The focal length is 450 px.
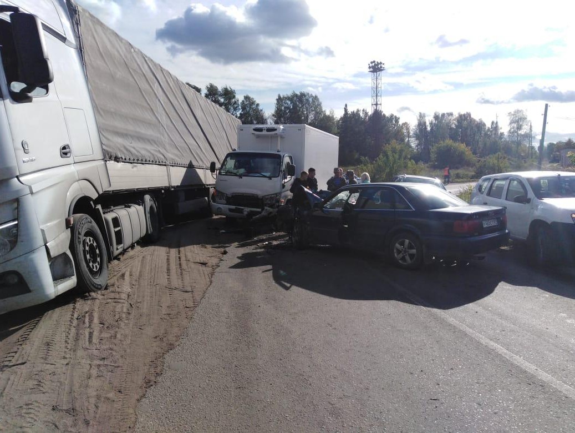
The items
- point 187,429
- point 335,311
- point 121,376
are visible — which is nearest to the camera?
point 187,429

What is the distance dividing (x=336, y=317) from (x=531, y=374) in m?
2.17

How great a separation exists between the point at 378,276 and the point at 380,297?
1.21 metres

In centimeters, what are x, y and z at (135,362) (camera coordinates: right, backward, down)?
(-140, -414, 135)

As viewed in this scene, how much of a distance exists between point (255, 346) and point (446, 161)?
253 feet

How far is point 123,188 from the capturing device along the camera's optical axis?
847cm

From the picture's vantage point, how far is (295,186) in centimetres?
1245

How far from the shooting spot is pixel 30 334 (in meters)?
4.54

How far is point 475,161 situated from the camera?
73.8m

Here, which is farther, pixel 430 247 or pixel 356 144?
pixel 356 144

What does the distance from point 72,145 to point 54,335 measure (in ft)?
8.28

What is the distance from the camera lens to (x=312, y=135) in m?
15.3

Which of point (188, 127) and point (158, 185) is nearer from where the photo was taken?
point (158, 185)

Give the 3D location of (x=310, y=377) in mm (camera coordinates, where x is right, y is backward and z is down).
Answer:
(201, -3877, 1388)

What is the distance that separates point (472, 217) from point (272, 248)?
4.58m

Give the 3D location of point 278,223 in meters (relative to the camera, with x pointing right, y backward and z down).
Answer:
(-0.24, -11.98, 0.20)

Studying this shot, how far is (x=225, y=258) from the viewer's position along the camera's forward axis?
9008 millimetres

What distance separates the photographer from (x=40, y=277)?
14.5ft

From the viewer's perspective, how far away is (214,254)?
30.8 feet

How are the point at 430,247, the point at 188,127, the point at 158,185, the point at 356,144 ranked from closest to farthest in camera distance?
1. the point at 430,247
2. the point at 158,185
3. the point at 188,127
4. the point at 356,144

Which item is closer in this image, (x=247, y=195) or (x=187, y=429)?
(x=187, y=429)

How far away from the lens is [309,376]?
391cm

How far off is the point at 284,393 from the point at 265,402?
0.64ft
